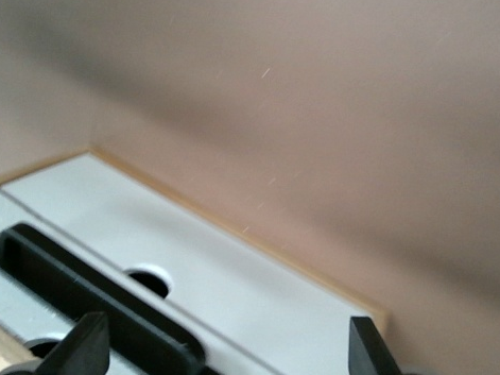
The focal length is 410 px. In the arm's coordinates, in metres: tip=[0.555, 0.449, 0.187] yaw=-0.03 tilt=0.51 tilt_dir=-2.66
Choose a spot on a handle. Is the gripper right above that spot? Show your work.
Handle: pixel (98, 291)
Going straight down, the gripper lands at: (346, 176)
Gap right in the image ≈ -0.115 m
Gap up in the image ≈ -0.043 m
Image right, in the arm's axes = (cos(yaw), sin(yaw)) = (cos(-0.03), sin(-0.03)) = (1.000, -0.030)
Image up, in the arm's axes = (-sin(yaw), cos(yaw)) = (0.030, 1.000)
Move = gap right · image right + gap up · image up = -0.115 · (1.000, -0.030) + (-0.043) · (0.030, 1.000) = (-0.116, -0.040) m
Goal = tip + move = (0.555, 0.449) + (-0.116, -0.040) = (0.439, 0.409) m
Length of the move = √((-0.116)² + (-0.040)²) = 0.123 m
Lined up (within 0.02 m)? 0.123 ≥ 0.02, so no
